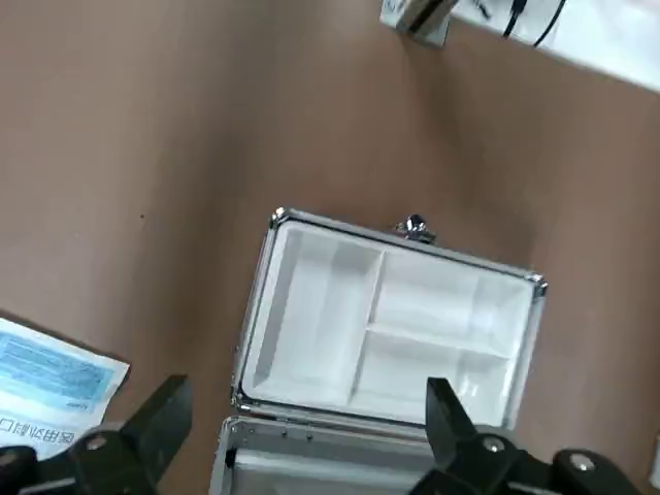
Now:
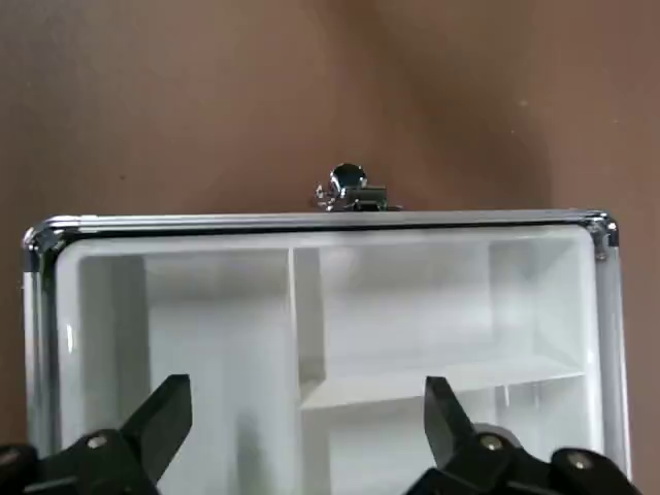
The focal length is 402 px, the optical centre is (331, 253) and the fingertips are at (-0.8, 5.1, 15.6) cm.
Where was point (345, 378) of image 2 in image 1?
[386, 324]
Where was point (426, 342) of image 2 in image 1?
[430, 320]
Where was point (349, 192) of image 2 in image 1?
[417, 231]
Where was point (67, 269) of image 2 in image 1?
[283, 231]
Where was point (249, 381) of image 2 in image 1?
[334, 312]
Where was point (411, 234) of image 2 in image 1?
[443, 261]
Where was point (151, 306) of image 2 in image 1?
[298, 257]
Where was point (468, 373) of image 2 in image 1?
[449, 341]
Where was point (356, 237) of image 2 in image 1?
[416, 255]
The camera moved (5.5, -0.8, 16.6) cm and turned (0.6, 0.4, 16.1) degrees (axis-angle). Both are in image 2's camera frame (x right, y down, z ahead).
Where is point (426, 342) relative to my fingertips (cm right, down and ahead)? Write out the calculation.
Same point in image 1: (430, 320)
Lens distortion: small
Corrected for the turn = (430, 320) rotated by (-0.6, -0.4, -16.1) degrees = (442, 294)
Disparity in y = 294 − 342 = -48 px
Pixels from centre = 294 − 253 = 41 px
Depth = (focal length × move down − pixels from centre × move ahead) / disparity = (402 × (-0.8) − 41 × 16.6) / (-48) = (-321.6 − 680.6) / (-48) = -1002.2 / (-48) = 20.9 cm
Right of the camera = (x − centre x) × depth / focal length = (426 − 331) × 20.9 / 402 = 4.9 cm
Down from the camera = (y − centre y) × depth / focal length = (342 − 253) × 20.9 / 402 = 4.6 cm
Offset = (right, down, depth) − fingertips = (4.9, 4.6, 20.9) − (-0.8, 5.1, 15.6) = (5.7, -0.5, 5.3) cm
Between the fingers? no
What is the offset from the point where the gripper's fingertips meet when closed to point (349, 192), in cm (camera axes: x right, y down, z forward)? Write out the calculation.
Same point in image 1: (417, 231)
Lens distortion: small
Corrected for the turn = (417, 231) rotated by (-0.6, -0.4, -16.1) degrees = (405, 213)
Disparity in x = 405 − 349 = 56 px
Pixels from centre = 405 − 331 = 74 px
Depth = (focal length × move right − pixels from centre × move ahead) / disparity = (402 × 5.5 − 74 × 16.6) / 56 = (2211 − 1228.4) / 56 = 982.6 / 56 = 17.5 cm
Right of the camera = (x − centre x) × depth / focal length = (349 − 331) × 17.5 / 402 = 0.8 cm
Down from the camera = (y − centre y) × depth / focal length = (192 − 253) × 17.5 / 402 = -2.7 cm
Offset = (right, down, depth) − fingertips = (0.8, -2.7, 17.5) − (-0.8, 5.1, 15.6) = (1.6, -7.8, 1.9) cm
Between the fingers? no
